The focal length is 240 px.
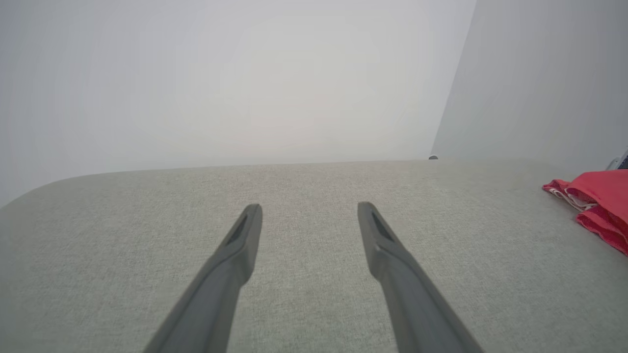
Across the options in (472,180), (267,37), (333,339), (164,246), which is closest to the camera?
(333,339)

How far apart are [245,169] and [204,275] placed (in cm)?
36.2

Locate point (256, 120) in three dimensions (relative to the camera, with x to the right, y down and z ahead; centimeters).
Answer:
(-13.5, -11.4, 58.3)

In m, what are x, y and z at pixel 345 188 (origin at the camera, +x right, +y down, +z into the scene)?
(0.049, 0.031, 0.358)

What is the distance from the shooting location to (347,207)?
0.32 metres

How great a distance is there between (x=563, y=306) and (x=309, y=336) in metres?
0.24

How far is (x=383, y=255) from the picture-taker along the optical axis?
0.240ft

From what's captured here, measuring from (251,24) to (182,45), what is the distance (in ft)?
0.48

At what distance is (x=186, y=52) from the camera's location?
488 millimetres

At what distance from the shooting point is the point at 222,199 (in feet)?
1.08

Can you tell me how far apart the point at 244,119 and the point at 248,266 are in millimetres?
537

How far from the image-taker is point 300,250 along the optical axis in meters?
0.25

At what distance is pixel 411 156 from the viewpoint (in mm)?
722

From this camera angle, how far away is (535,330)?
18.8 cm

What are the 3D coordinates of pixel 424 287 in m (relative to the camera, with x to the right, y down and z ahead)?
(0.029, 0.032, 0.061)

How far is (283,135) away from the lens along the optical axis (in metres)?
0.61

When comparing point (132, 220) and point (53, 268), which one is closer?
point (53, 268)

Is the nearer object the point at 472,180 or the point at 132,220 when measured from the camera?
the point at 132,220

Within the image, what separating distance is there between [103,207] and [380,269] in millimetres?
386

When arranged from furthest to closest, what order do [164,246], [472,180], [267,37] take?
[267,37] → [472,180] → [164,246]

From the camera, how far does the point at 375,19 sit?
512 mm

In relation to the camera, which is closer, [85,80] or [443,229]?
[443,229]

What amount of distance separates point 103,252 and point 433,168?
478 mm
